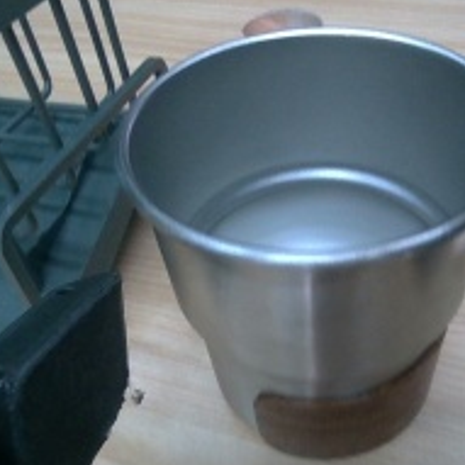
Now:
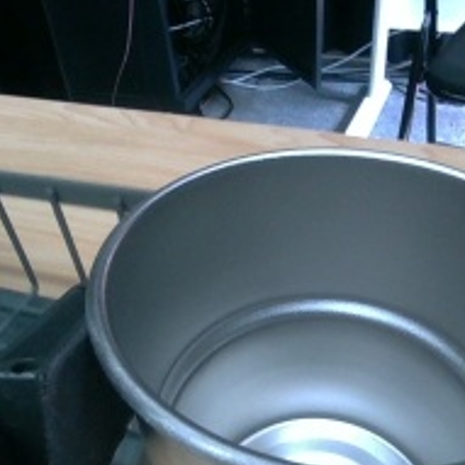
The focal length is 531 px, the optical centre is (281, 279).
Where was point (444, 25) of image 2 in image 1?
out of view
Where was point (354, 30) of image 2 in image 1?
out of view
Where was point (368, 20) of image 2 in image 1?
out of view
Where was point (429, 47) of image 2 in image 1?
out of view
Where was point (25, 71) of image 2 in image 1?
out of view
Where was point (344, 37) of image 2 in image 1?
out of view
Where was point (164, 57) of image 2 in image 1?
out of view
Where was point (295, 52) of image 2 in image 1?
out of view
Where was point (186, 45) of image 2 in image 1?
out of view
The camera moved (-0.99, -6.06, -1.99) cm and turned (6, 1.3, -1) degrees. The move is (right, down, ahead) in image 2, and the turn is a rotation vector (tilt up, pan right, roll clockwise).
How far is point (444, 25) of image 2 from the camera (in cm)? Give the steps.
Same point in image 1: out of view, so can't triangulate
Estimated depth ≈ 153.6 cm
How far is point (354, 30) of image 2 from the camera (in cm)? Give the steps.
Same point in image 1: out of view, so can't triangulate
Estimated depth ≈ 192.2 cm
